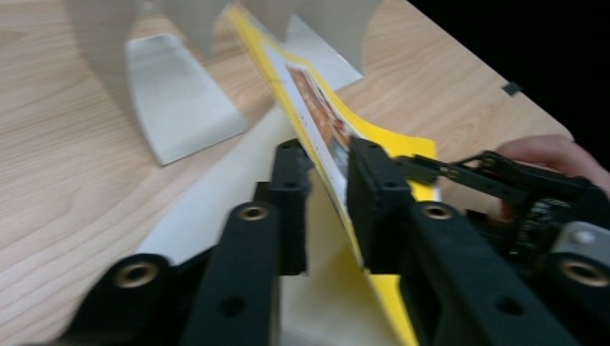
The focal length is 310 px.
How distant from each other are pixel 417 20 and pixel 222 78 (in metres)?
0.384

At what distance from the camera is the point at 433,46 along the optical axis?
0.486 metres

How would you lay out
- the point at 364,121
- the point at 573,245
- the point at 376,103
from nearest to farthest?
1. the point at 573,245
2. the point at 364,121
3. the point at 376,103

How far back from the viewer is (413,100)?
0.386 meters

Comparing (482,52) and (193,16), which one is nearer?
(193,16)

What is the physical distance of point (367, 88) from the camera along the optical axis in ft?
1.205

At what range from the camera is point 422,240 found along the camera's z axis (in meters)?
0.069

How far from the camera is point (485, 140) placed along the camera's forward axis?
0.391 meters

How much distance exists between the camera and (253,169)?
25.6cm

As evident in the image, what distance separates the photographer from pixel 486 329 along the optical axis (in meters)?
0.046

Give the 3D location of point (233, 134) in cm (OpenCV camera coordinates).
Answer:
(-6.1, -3.3, 26.8)

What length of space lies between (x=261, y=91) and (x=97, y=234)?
18.6cm

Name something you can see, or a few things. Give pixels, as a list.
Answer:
- lifted yellow cover (317, 117)

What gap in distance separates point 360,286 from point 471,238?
177mm

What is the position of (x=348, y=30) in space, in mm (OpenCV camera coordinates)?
(51, -165, 362)

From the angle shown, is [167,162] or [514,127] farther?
[514,127]

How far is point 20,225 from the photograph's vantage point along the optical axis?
183 mm

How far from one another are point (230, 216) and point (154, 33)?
0.985 feet
